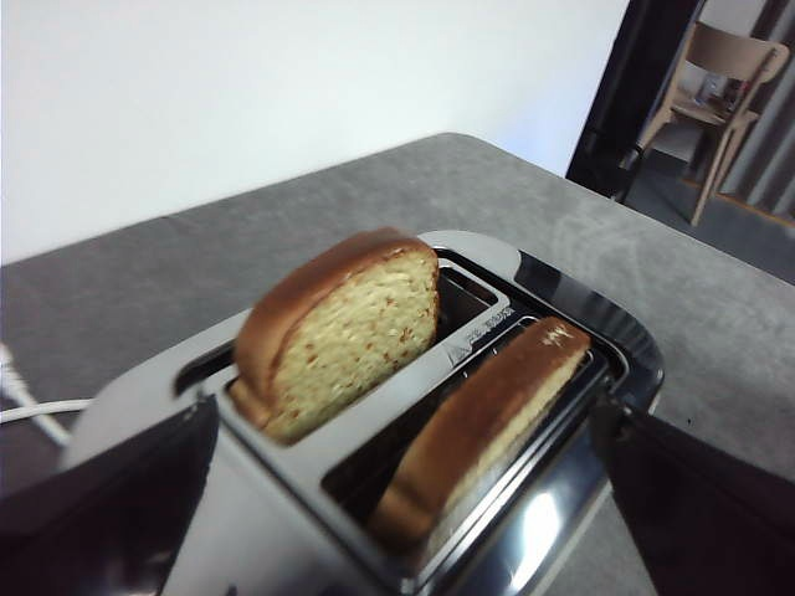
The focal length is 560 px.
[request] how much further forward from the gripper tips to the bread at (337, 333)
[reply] 0.082 m
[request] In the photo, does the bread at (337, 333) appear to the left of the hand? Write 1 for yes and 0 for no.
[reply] 1
